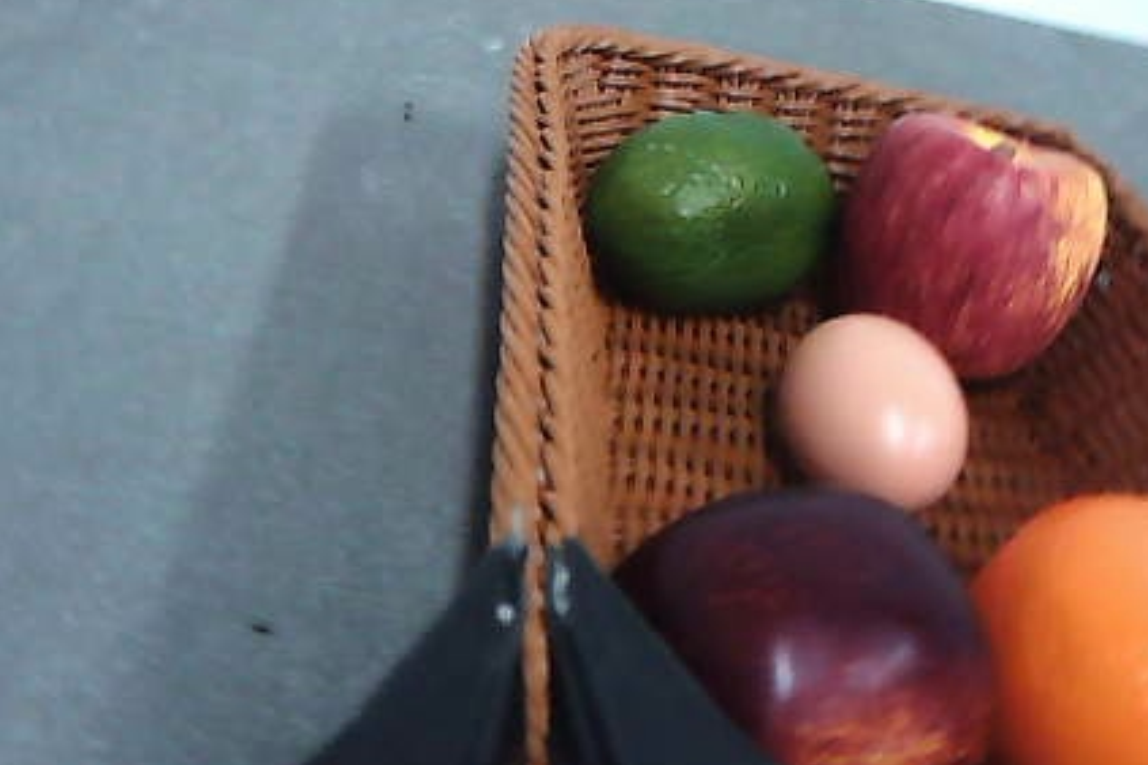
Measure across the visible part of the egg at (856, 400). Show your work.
Physical size ≈ 4.6 cm
Opposite edges: (782, 377), (968, 436)
Size in pixels = √((968 - 782)² + (436 - 377)²) = 195 px
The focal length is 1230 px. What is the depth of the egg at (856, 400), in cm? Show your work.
Distance = focal length × physical size / size in pixels = 1230 × 4.6 / 195 = 29.0 cm
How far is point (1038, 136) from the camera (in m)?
0.41
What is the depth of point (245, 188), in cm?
39.4
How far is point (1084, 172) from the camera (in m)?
0.35
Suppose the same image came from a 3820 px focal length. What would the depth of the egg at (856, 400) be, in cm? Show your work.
Distance = focal length × physical size / size in pixels = 3820 × 4.6 / 195 = 90.1 cm
